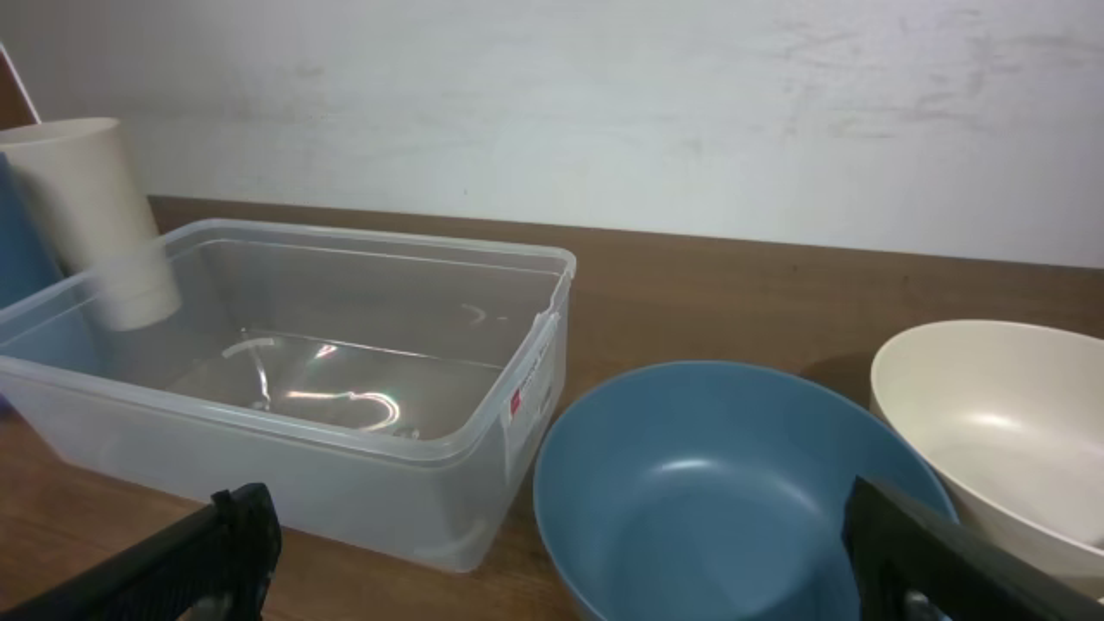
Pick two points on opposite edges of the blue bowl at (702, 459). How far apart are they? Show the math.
Real size ≈ 16.4 cm
Edge pixels: (535, 491), (942, 491)
Apparent size = 942 - 535 = 407 px
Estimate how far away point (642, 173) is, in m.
0.598
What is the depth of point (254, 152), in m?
0.742
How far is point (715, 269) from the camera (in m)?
0.547
